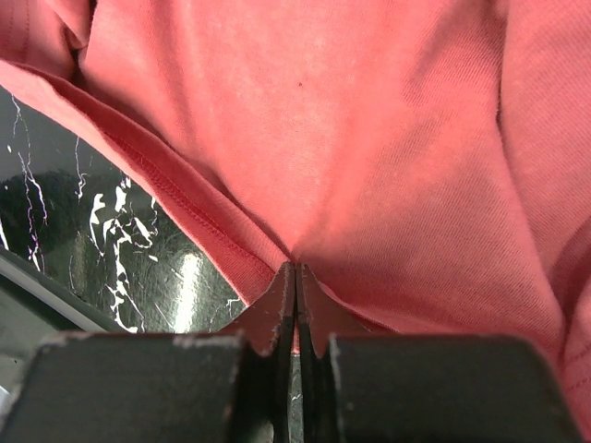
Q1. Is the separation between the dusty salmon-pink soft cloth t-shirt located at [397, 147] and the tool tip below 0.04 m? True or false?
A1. false

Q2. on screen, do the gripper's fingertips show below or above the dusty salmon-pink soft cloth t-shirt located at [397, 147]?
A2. below

